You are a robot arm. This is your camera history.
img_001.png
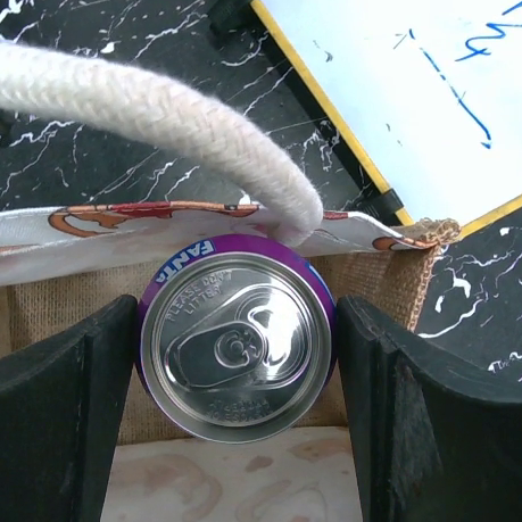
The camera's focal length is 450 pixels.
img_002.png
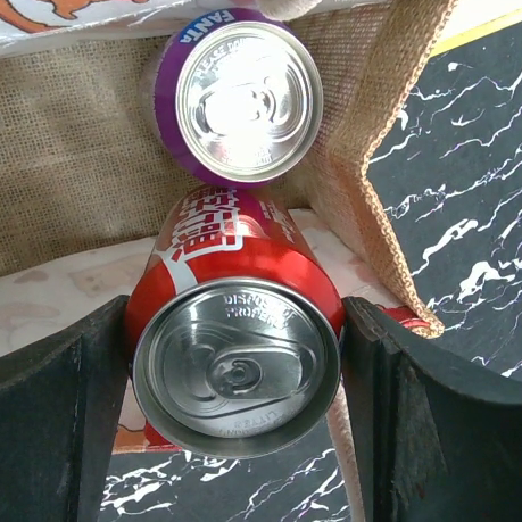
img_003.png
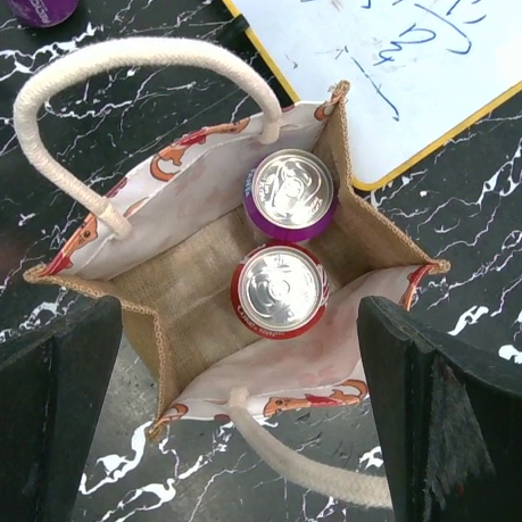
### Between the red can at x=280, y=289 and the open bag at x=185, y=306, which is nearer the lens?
the red can

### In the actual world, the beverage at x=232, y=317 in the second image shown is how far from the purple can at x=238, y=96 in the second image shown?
approx. 8.1 centimeters

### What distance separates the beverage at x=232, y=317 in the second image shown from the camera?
approx. 10.9 centimeters

